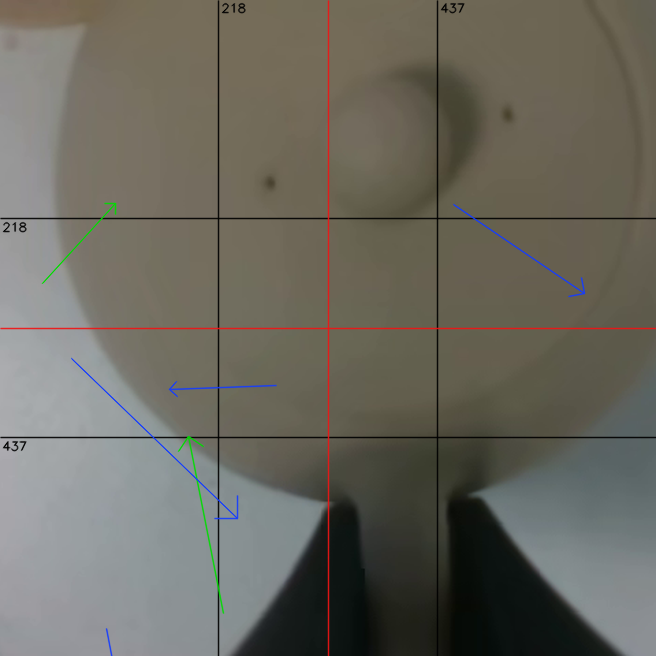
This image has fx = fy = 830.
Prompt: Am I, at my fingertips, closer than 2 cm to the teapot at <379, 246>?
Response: nope

